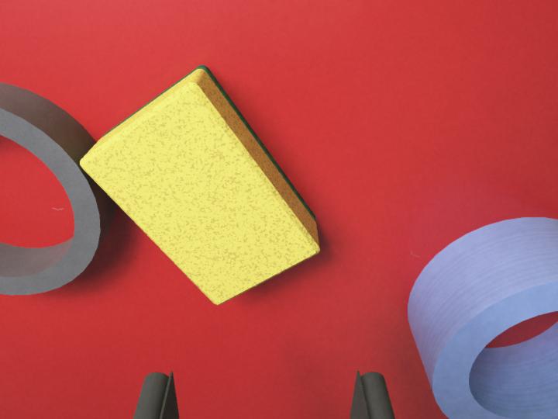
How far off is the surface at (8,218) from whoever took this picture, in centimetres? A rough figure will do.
About 23 centimeters
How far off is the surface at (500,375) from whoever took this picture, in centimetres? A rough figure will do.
About 26 centimeters
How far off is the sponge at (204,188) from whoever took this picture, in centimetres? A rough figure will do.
About 18 centimeters
